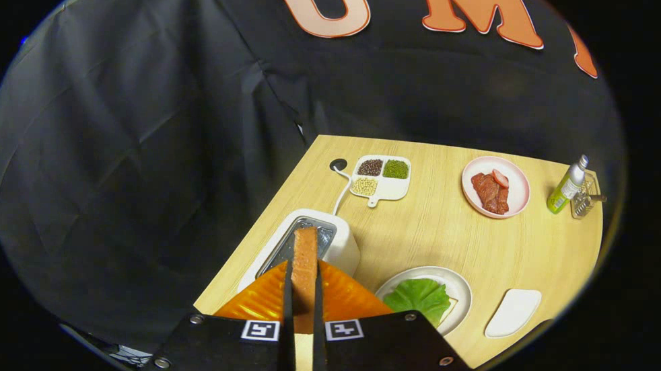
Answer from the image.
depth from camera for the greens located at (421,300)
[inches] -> The image puts the greens located at (421,300) at a depth of 13.0 inches.
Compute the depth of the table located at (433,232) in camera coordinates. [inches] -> Looking through the camera, the table located at (433,232) is about 17.6 inches away.
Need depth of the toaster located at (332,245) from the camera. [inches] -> The distance between the camera and the toaster located at (332,245) comes out to 12.2 inches.
